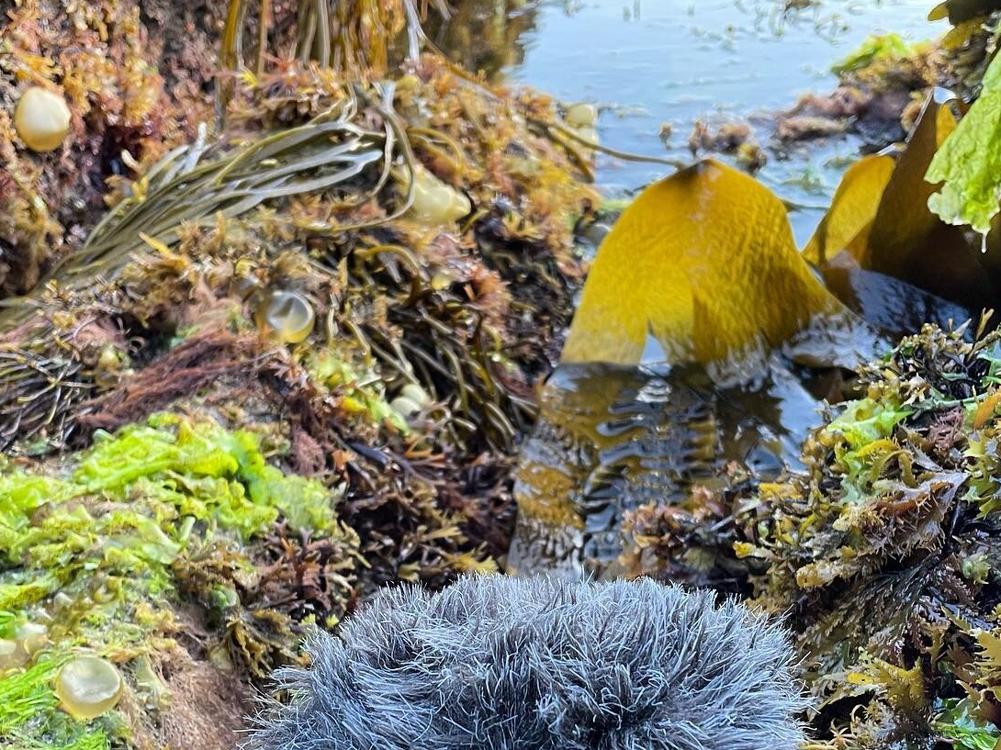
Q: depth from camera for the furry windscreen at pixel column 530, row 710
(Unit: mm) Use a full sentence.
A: The range from the camera to the furry windscreen at pixel column 530, row 710 is 327 millimetres.
